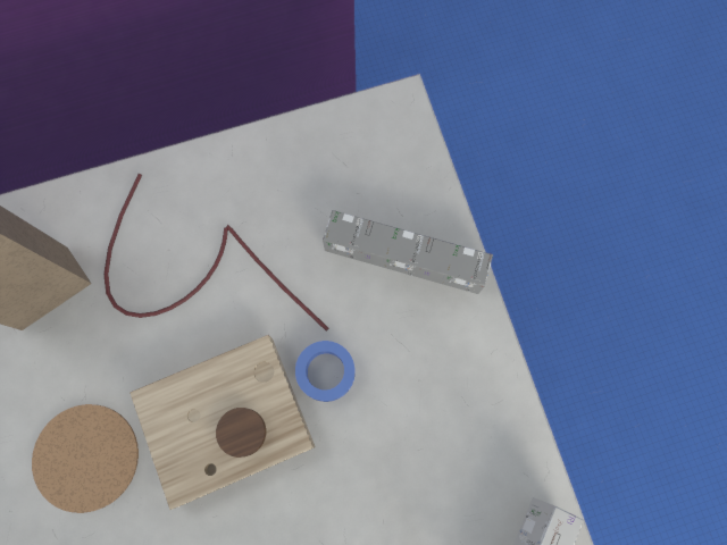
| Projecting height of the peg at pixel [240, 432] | 0.4 inches |
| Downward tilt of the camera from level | 77 degrees |
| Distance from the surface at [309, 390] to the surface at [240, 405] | 2.2 inches |
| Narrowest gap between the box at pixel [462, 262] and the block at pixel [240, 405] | 3.5 inches |
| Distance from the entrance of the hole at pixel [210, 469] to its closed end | 0.4 inches |
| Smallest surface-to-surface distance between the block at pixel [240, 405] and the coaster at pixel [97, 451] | 0.6 inches |
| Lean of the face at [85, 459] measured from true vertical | 90 degrees |
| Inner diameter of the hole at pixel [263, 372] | 0.7 inches |
